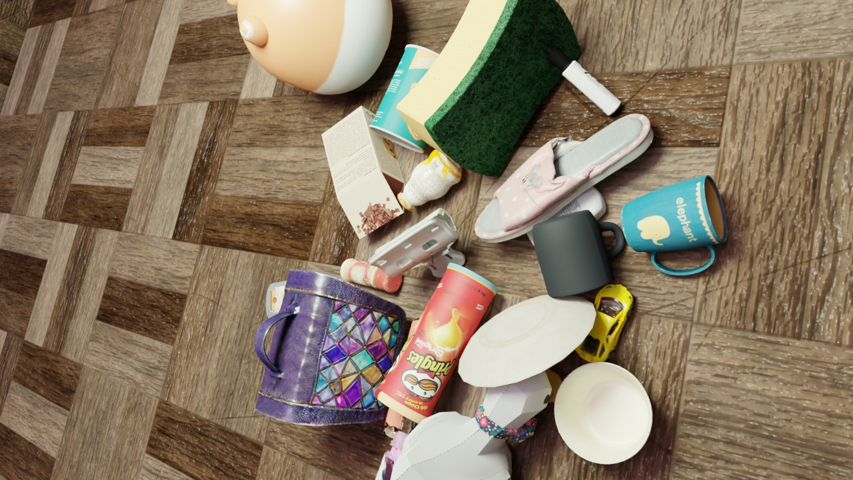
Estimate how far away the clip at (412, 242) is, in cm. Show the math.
Edges: (369, 264), (447, 212)
True span ≈ 13.8 cm
Span in the image = √((447 - 369)² + (264 - 212)²) = 94 px
Focal length ≈ 610 px
Distance from the camera = focal length · true span / span in the image = 610 · 13.8 / 94 = 89.6 cm
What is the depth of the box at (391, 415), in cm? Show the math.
Edges: (419, 320), (390, 437)
True span ≈ 18.1 cm
Span in the image = √((419 - 390)² + (437 - 320)²) = 121 px
Distance from the camera = focal length · true span / span in the image = 610 · 18.1 / 121 = 91.2 cm
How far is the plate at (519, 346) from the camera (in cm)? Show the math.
Edges: (458, 372), (595, 310)
True span ≈ 19.0 cm
Span in the image = √((595 - 458)² + (372 - 310)²) = 150 px
Distance from the camera = focal length · true span / span in the image = 610 · 19.0 / 150 = 77.3 cm
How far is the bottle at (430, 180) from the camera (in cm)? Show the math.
Edges: (401, 206), (452, 160)
True span ≈ 10.8 cm
Span in the image = √((452 - 401)² + (206 - 160)²) = 69 px
Distance from the camera = focal length · true span / span in the image = 610 · 10.8 / 69 = 95.5 cm
